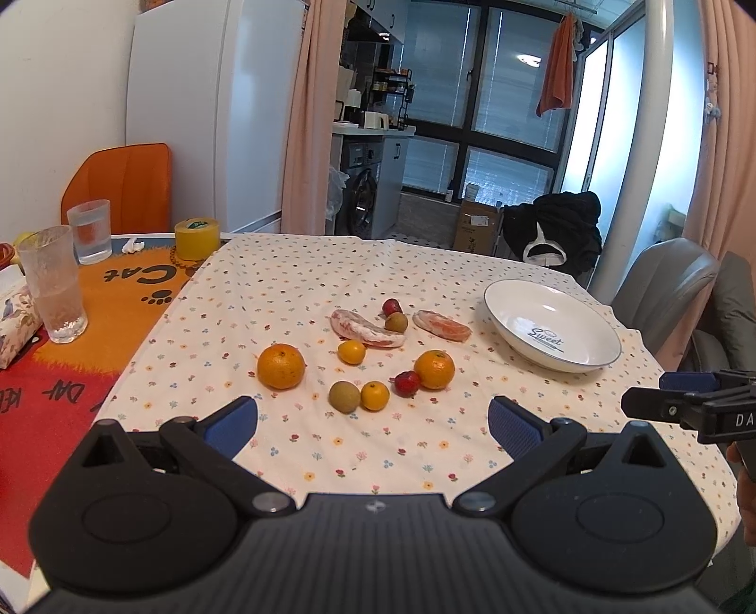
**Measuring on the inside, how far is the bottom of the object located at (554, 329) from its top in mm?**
32 millimetres

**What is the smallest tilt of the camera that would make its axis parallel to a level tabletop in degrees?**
30 deg

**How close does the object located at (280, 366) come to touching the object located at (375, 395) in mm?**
55 millimetres

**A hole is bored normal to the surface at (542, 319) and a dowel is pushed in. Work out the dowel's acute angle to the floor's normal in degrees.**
11 deg

